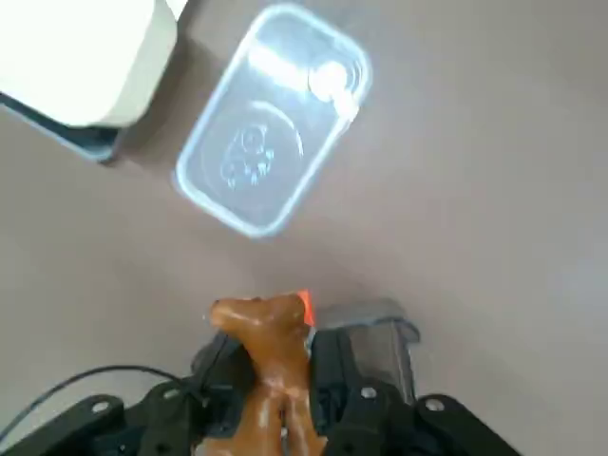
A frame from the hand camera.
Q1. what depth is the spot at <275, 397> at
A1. roughly 12.4 centimeters

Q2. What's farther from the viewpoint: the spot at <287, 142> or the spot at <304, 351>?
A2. the spot at <287, 142>

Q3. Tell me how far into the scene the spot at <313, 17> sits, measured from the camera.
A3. roughly 30.9 centimeters

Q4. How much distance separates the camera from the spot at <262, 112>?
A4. roughly 32.5 centimeters

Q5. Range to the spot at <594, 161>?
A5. roughly 30.9 centimeters

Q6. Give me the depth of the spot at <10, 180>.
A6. roughly 35.4 centimeters

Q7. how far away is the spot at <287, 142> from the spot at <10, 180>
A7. roughly 27.3 centimeters

